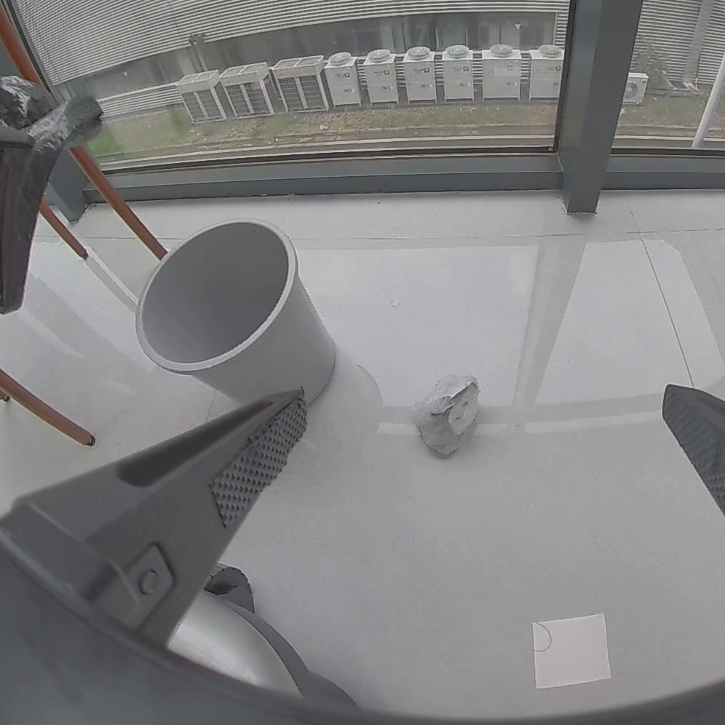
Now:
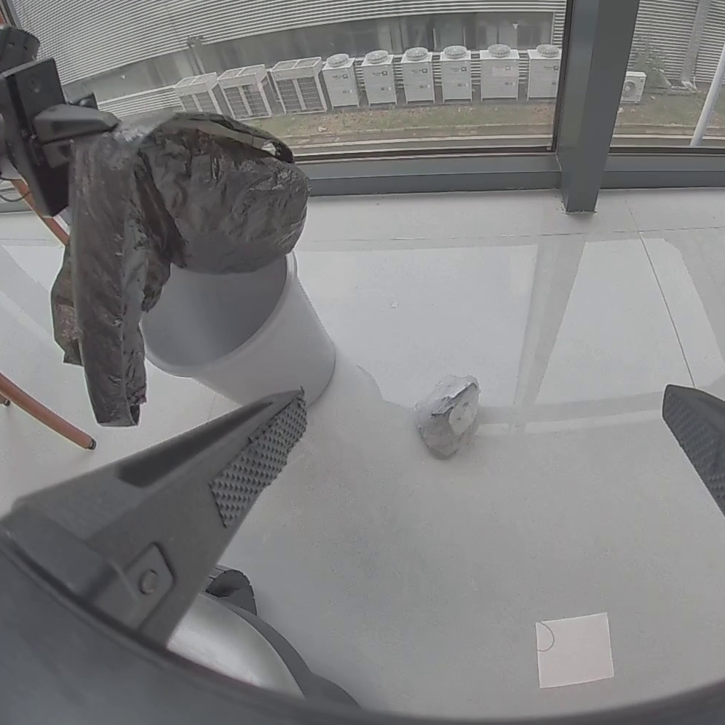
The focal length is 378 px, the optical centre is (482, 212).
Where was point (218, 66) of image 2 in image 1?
[220, 64]
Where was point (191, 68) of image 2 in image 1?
[192, 65]
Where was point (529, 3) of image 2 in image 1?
[531, 3]
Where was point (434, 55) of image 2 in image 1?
[436, 55]
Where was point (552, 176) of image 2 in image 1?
[554, 176]
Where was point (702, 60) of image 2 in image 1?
[704, 62]
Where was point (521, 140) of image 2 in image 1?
[523, 141]
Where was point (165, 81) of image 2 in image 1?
[167, 79]
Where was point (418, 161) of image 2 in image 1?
[420, 160]
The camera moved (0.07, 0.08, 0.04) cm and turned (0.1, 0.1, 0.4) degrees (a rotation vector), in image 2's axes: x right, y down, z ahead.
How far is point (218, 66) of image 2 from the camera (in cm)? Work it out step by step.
Match in image 1: (220, 64)
Lens distortion: too large to triangulate
Estimated depth ≈ 73.0 cm
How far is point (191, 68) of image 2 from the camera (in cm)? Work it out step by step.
Match in image 1: (192, 65)
Lens distortion: too large to triangulate
Estimated depth ≈ 72.1 cm
